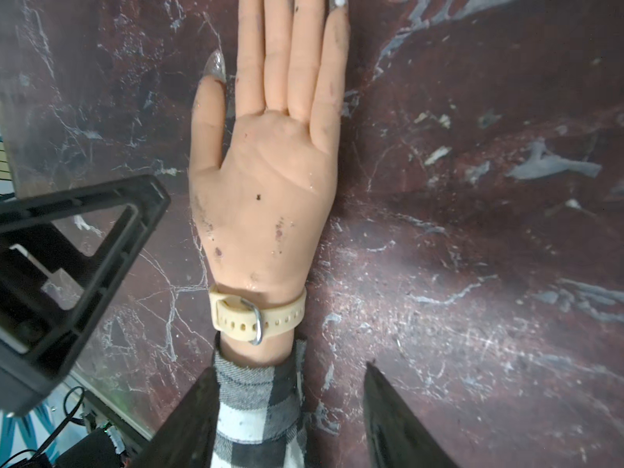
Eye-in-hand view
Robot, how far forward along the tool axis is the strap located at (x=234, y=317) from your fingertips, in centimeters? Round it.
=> 4
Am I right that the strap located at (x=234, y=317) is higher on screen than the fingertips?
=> yes
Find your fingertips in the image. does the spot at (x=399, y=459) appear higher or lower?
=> lower
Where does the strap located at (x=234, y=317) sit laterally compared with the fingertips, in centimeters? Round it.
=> 3 to the left
